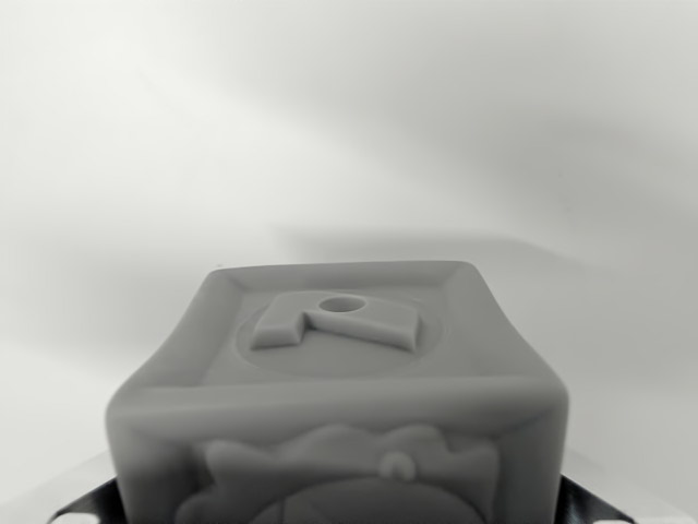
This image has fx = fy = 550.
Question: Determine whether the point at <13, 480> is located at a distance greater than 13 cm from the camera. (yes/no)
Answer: Yes.

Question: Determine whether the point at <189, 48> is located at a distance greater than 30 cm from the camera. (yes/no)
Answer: No.

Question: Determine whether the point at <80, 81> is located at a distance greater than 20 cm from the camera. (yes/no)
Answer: No.

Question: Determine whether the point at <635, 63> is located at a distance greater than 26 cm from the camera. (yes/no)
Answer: No.

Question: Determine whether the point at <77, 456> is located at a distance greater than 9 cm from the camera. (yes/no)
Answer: Yes.

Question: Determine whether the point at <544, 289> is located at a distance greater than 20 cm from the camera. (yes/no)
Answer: No.

